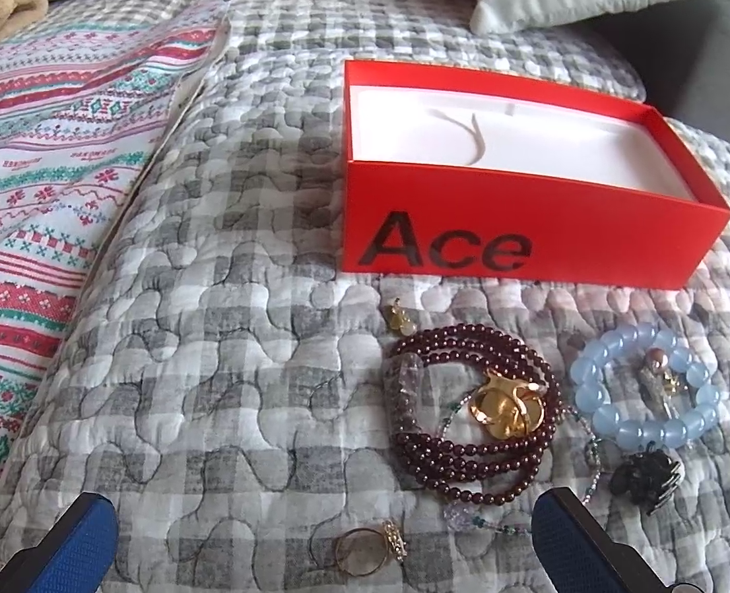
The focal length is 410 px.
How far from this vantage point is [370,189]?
6.96 inches

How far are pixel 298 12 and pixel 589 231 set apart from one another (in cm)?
41.3

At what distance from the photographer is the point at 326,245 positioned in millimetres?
220

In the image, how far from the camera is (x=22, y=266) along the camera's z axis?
0.833 feet

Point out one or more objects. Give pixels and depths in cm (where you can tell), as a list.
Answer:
- dark red bead bracelet [465,423]
- gold ornament [501,407]: 16.8 cm
- gold ring [366,549]
- black clip [647,476]: 14.5 cm
- light blue bead bracelet [647,387]

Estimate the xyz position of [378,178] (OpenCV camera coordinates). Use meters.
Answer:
(0.005, -0.042, 0.172)

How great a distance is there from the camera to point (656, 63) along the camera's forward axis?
0.413 m

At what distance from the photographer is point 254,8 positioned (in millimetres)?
458

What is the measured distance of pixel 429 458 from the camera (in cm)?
15.3

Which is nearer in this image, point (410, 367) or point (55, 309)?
point (410, 367)

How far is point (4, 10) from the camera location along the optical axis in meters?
0.420

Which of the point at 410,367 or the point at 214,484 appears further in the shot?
the point at 410,367

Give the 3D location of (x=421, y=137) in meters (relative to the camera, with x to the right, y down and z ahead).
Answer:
(0.027, -0.076, 0.223)

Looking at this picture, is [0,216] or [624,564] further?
[0,216]

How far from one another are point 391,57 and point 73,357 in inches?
12.63

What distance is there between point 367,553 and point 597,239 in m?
0.157

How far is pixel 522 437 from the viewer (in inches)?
6.29

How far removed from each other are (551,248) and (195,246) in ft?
0.526
